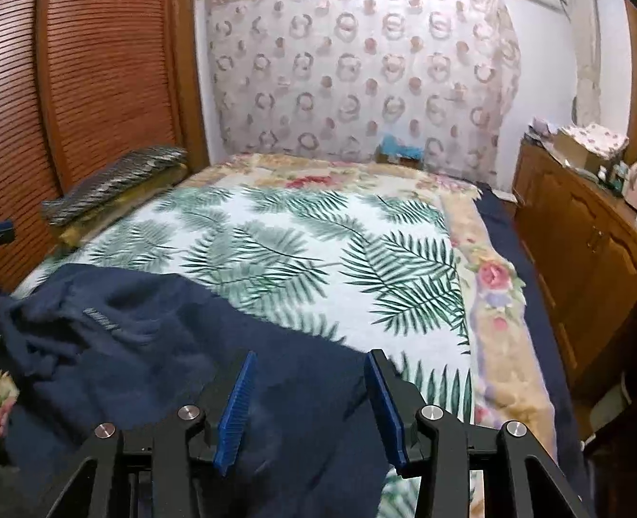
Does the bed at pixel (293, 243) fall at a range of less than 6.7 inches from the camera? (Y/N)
N
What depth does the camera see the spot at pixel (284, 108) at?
Its depth is about 79 inches.
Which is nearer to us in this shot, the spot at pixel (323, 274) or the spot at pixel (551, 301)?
It looks like the spot at pixel (323, 274) is nearer.
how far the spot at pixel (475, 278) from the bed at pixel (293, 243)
Estimated: 22 inches.
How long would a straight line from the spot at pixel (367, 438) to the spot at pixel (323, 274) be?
Best guess: 7 inches.
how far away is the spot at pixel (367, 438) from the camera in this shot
That's 6 inches.
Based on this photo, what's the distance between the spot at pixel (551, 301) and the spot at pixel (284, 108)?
approx 83 inches
